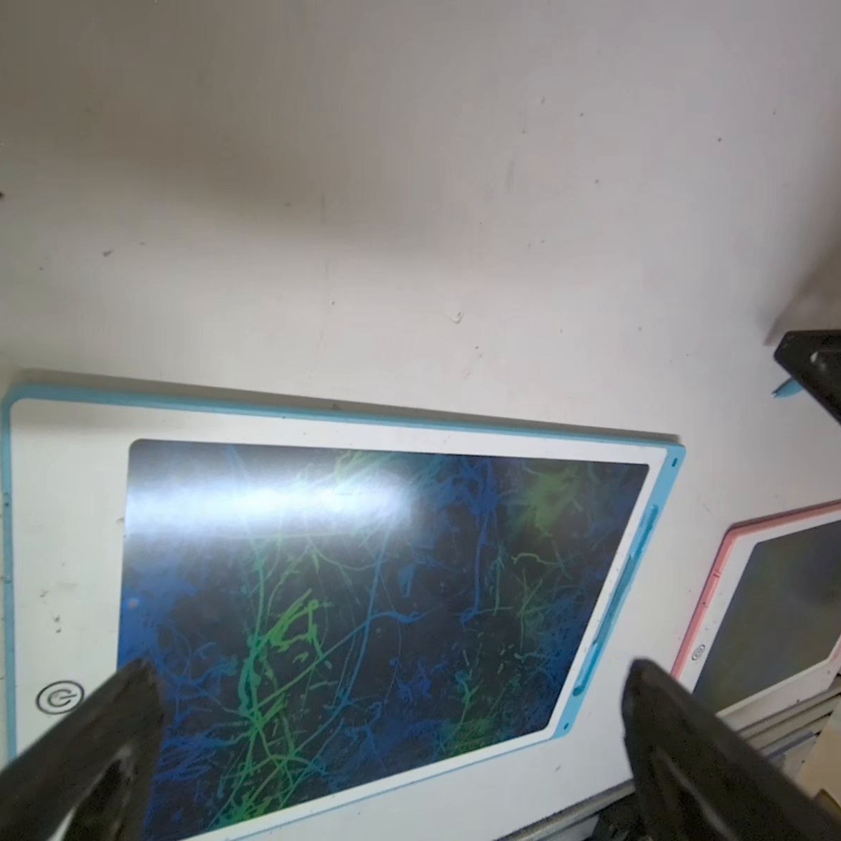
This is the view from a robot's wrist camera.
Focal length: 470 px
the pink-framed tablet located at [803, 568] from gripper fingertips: 435 millimeters
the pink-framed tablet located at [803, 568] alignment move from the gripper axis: right 328 millimeters, then down 180 millimeters
